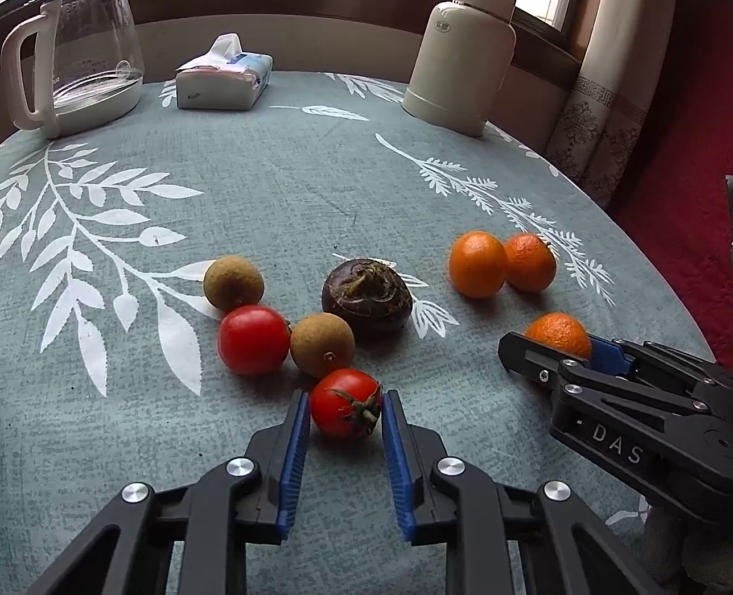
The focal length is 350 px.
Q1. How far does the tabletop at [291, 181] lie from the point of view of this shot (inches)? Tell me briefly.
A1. About 9.6 in.

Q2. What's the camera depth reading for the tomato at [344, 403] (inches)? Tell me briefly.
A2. 4.5 in, roughly.

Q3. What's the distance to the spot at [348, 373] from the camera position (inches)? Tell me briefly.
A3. About 4.9 in.

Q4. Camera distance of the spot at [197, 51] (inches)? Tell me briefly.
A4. About 18.1 in from the camera.

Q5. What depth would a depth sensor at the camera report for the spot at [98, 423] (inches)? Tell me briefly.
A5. The camera is 4.0 in from the spot at [98, 423].

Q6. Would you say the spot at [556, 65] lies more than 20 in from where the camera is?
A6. yes

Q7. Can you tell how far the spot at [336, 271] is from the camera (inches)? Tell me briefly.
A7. It's roughly 6.5 in from the lens.

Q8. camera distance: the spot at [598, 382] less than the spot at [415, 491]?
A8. no

